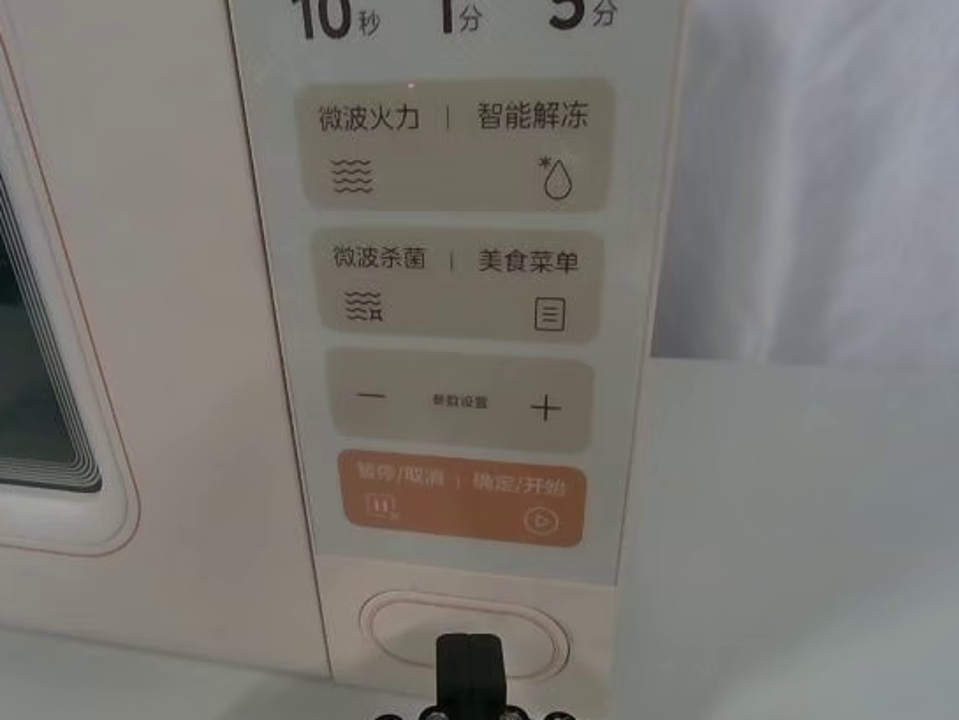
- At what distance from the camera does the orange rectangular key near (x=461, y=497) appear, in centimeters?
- approx. 16.5cm
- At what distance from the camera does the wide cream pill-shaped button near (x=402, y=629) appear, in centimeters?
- approx. 19.2cm
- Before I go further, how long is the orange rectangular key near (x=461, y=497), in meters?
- approx. 0.059m
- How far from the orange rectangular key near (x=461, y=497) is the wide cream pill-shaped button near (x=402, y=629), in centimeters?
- approx. 5.1cm
